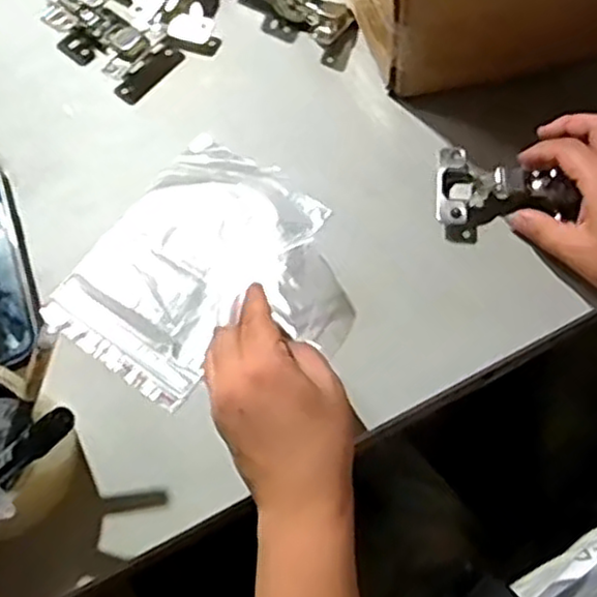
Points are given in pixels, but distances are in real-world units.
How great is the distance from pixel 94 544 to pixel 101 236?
0.666ft

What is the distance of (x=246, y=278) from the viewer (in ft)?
1.66

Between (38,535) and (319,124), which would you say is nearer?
(38,535)

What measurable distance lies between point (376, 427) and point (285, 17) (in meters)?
0.33

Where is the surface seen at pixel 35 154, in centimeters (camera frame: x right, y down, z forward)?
(-19.4, -10.7, 55.9)

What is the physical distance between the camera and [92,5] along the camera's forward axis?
1.930 feet

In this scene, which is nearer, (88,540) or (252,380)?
(252,380)

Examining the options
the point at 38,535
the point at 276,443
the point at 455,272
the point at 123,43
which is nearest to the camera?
the point at 276,443

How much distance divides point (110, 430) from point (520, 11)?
390 millimetres

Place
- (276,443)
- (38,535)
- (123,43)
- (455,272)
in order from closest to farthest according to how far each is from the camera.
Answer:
(276,443) < (38,535) < (455,272) < (123,43)

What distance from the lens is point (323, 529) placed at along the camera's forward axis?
412 mm

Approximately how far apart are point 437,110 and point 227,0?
20.3 centimetres

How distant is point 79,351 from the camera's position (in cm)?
50.6

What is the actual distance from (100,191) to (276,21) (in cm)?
19.7

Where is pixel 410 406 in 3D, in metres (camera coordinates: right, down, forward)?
(0.072, 0.068, 0.479)

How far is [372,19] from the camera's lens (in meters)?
0.56

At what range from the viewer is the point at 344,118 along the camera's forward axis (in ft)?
1.82

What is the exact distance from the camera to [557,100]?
21.91 inches

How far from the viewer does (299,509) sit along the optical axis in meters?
0.41

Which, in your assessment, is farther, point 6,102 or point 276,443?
point 6,102

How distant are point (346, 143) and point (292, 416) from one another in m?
0.23

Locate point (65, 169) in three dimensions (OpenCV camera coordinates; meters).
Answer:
(-0.171, -0.096, 0.557)

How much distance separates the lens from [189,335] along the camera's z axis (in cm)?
49.8
